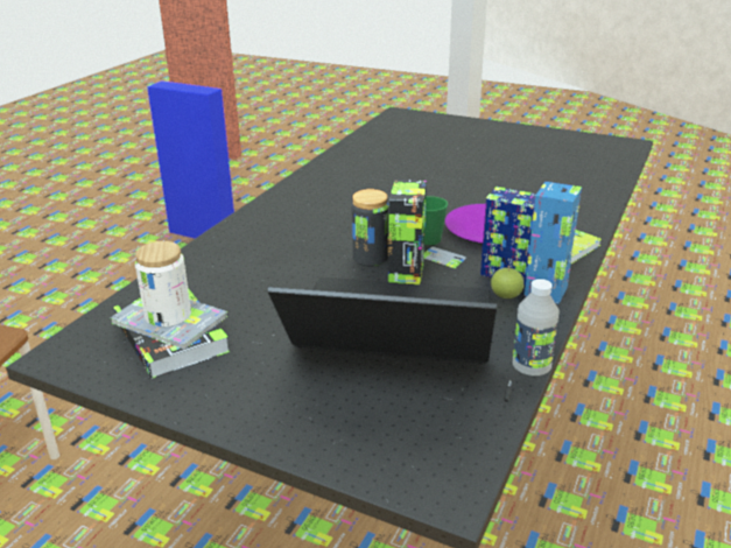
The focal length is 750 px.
Say the depth of the card at pixel (443, 257). (in meters) No need to be exact.
Answer:
1.6
Say the depth of the surface at (364, 332). (in meters) No need to be exact.
Answer:
1.2
Say the depth of the box at pixel (553, 237). (in meters) No need to be exact.
Answer:
1.4
Say the depth of the bottle at pixel (535, 330). (in meters) No need to be exact.
Answer:
1.2
Say the depth of the surface at (358, 317). (in meters) No need to be exact.
Answer:
1.2
Say the depth of the surface at (125, 320). (in meters) No need to be exact.
Answer:
1.3
What is the direct line distance between the box at pixel (553, 237) and the surface at (125, 320) (meters)? No need to be exact.
Answer:
0.8
Please tell me the depth of the surface at (190, 335) as seen from the camera. (in meters) No need to be exact.
Answer:
1.3
